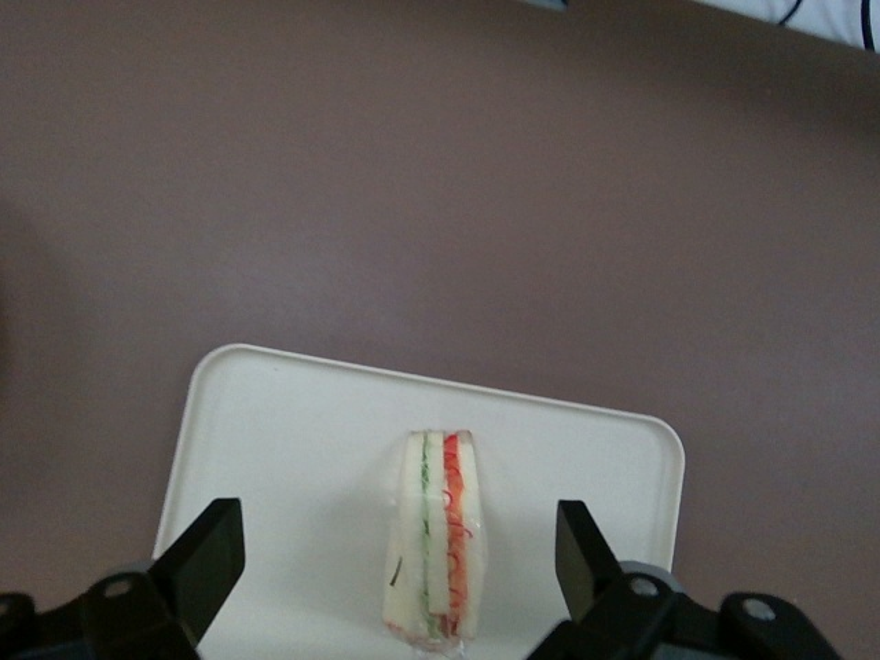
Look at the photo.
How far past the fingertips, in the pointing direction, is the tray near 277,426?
23 centimetres more.
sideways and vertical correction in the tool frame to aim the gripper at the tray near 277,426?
You'd move 11 centimetres left and 5 centimetres down.
